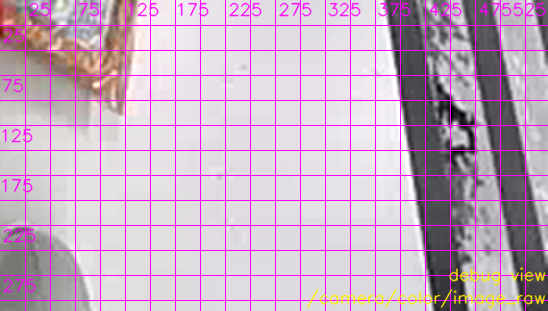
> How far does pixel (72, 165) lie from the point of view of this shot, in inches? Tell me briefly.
About 12.4 inches from the camera.
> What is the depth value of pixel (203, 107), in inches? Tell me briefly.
Looks like 15.6 inches.
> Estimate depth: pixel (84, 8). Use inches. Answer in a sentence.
Its depth is about 11.5 inches.
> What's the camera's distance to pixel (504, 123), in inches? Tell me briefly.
Roughly 117.6 inches from the viewpoint.
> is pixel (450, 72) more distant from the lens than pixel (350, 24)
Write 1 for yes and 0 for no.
1
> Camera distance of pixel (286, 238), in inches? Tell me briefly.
Estimated at 17.0 inches.
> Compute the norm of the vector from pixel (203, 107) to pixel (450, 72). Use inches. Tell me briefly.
About 94.0 inches, straight-line.
